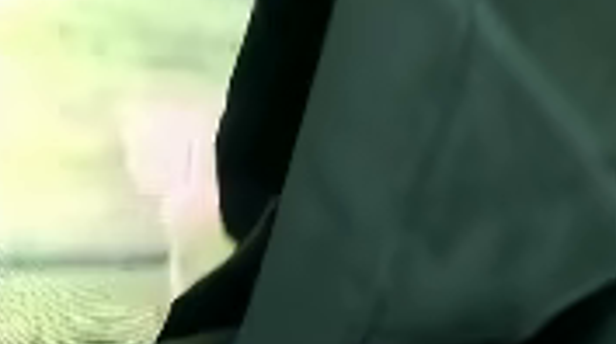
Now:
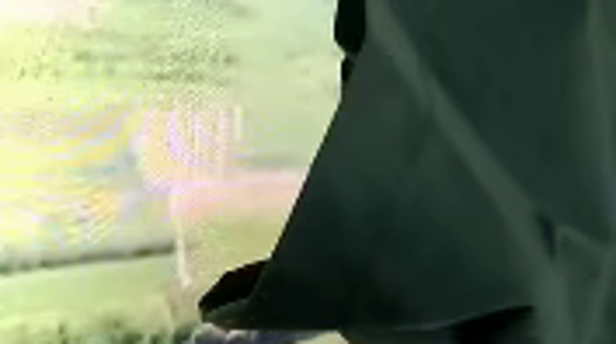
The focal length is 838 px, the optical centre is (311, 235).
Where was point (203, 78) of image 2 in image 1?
moved
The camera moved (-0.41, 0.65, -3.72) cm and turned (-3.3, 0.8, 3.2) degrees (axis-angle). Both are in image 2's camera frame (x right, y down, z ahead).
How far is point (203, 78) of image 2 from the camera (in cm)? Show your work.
In image 1: it moved, so can't triangulate
Estimated depth ~ 20.4 cm
